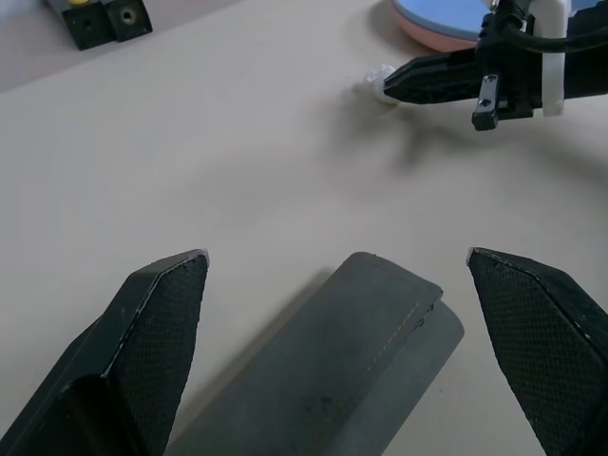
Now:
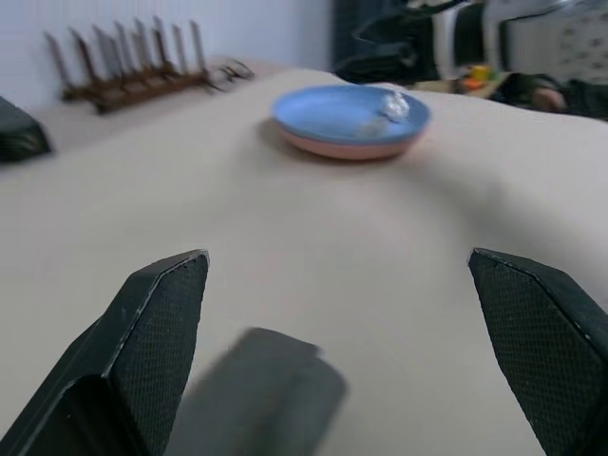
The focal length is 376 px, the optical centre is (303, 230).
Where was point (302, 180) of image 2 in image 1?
hidden
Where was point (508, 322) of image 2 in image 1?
on the gripper
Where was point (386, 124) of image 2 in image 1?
hidden
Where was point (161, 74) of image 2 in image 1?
out of view
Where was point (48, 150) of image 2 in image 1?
[147, 27]
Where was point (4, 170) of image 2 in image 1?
[106, 47]
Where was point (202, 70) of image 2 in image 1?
out of view
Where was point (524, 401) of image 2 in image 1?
on the gripper
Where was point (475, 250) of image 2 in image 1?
on the gripper
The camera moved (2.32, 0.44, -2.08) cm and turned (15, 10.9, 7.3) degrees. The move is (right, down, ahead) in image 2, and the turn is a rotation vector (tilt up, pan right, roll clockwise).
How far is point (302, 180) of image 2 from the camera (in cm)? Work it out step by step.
Same point in image 1: hidden, so can't triangulate
Depth by eye ~ 38.0 cm
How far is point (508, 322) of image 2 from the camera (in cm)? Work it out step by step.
Same point in image 1: it moves with the camera, so can't triangulate
Depth by eye ~ 8.3 cm
